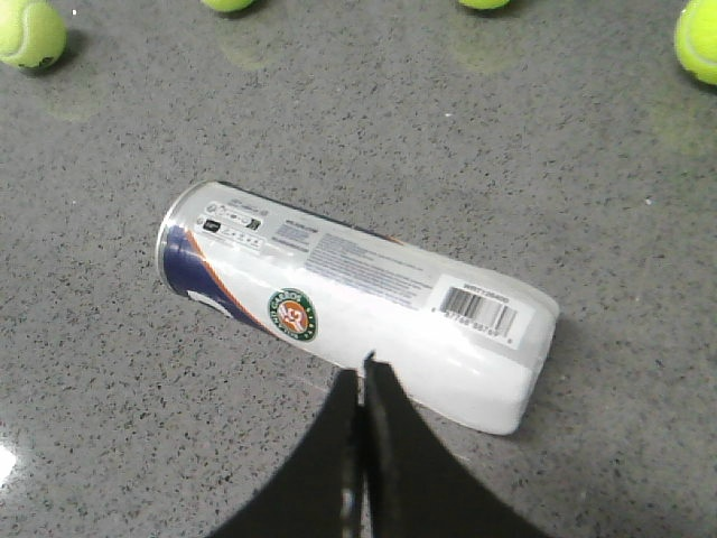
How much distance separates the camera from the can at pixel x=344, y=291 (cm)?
Around 26.2cm
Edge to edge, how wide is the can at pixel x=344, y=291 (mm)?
Around 69mm
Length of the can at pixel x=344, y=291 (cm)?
Around 20.8cm
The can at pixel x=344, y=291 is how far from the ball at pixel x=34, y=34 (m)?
Around 0.427m
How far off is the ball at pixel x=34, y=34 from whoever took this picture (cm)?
Around 49.9cm
